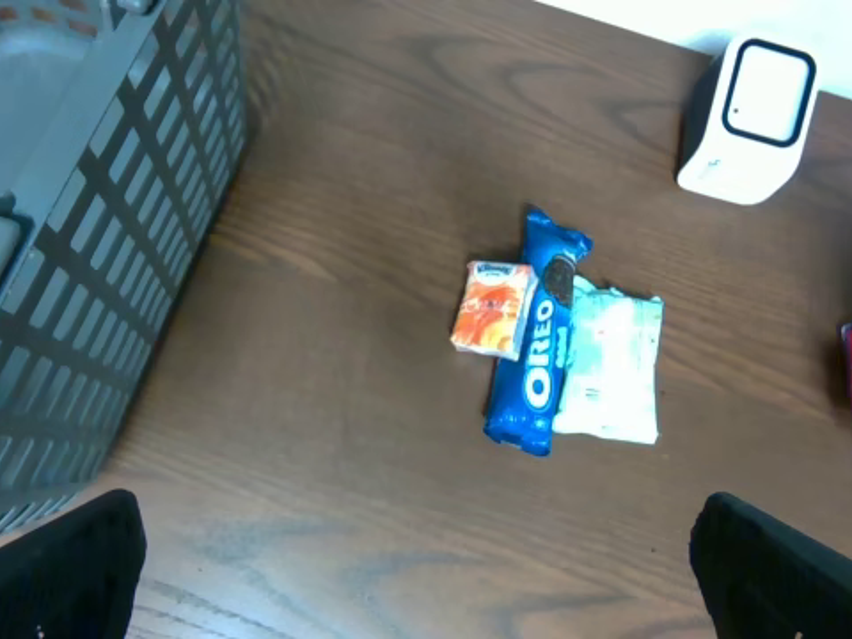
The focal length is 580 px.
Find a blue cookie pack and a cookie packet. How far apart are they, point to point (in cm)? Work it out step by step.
Blue cookie pack: at (529, 378), depth ≈ 43.8 cm
Cookie packet: at (487, 334), depth ≈ 44.2 cm
Gap in the image plane ≈ 4.6 cm
Depth gap = 44.2 − 43.8 = 0.4 cm
Distance = √(gap in the image plane² + depth gap²) = √(4.6² + 0.4²) = 4.6 cm
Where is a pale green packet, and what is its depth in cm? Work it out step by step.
Pixel: (616, 320)
Opposite edges: (604, 437), (625, 295)
Span in pixels = √((625 − 604)² + (437 − 295)²) = 144 px
True span ≈ 11.3 cm
Depth = focal length × true span / span in pixels = 580 × 11.3 / 144 = 45.5 cm
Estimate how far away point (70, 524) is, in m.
0.08
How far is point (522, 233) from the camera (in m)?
0.51
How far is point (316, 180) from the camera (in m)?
0.50
